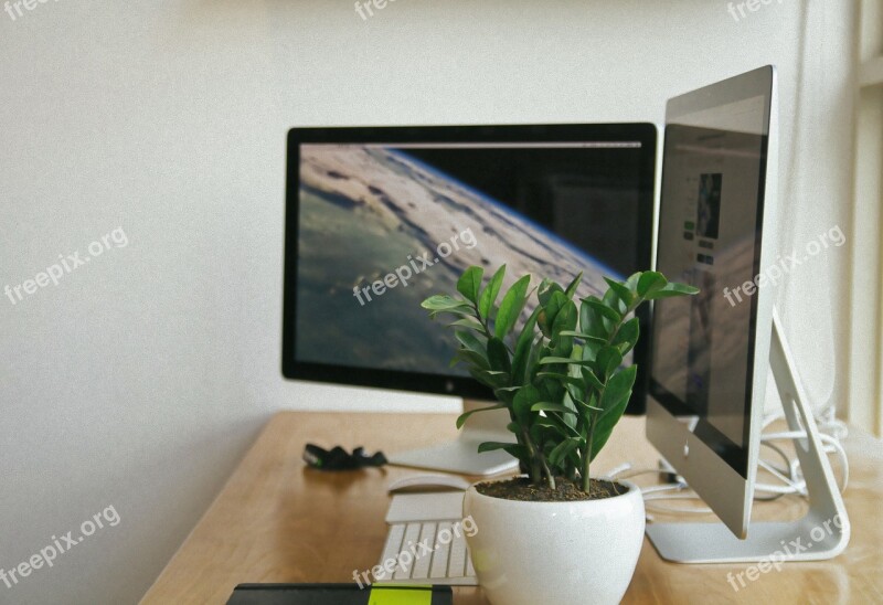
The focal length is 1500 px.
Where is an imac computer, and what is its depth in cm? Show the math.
Location: (726, 331)
Edge pixels: (713, 84), (744, 556)
Span in the image = sqrt((744 - 713)^2 + (556 - 84)^2) = 473 px
True span: about 52.4 cm
Depth = focal length * true span / span in the image = 1500 * 52.4 / 473 = 166.2 cm
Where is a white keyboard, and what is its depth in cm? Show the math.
Location: (427, 541)
Edge pixels: (416, 494), (436, 583)
Span in the image = sqrt((436 - 416)^2 + (583 - 494)^2) = 91 px
True span: about 10.5 cm
Depth = focal length * true span / span in the image = 1500 * 10.5 / 91 = 173.1 cm
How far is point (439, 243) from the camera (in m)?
2.022
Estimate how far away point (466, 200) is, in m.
2.015
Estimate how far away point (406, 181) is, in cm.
204.9
